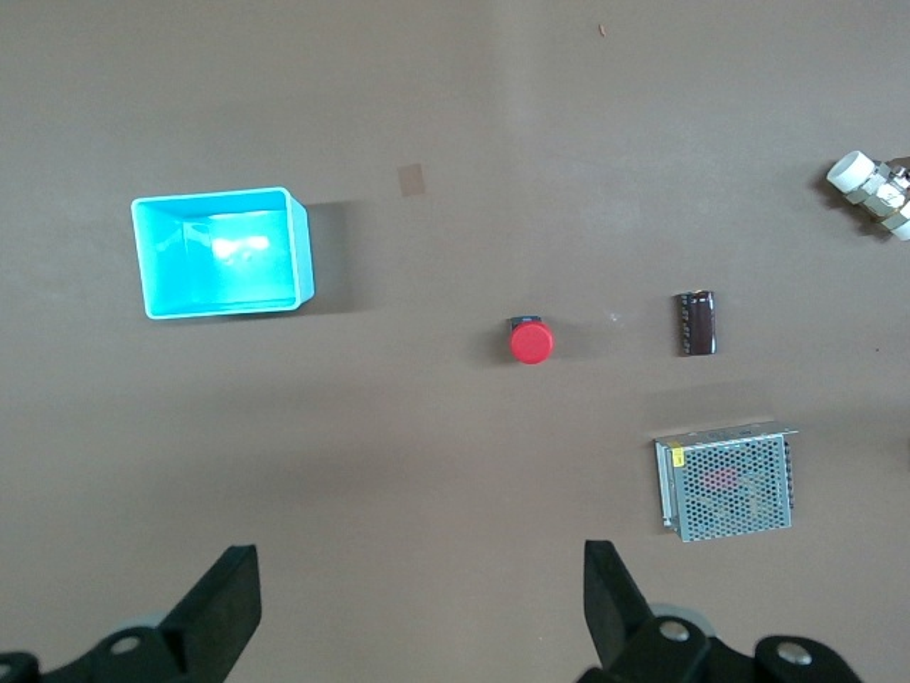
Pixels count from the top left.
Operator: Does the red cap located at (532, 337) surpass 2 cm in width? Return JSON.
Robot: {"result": true}
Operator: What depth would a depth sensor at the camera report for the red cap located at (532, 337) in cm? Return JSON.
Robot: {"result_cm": 49.2}
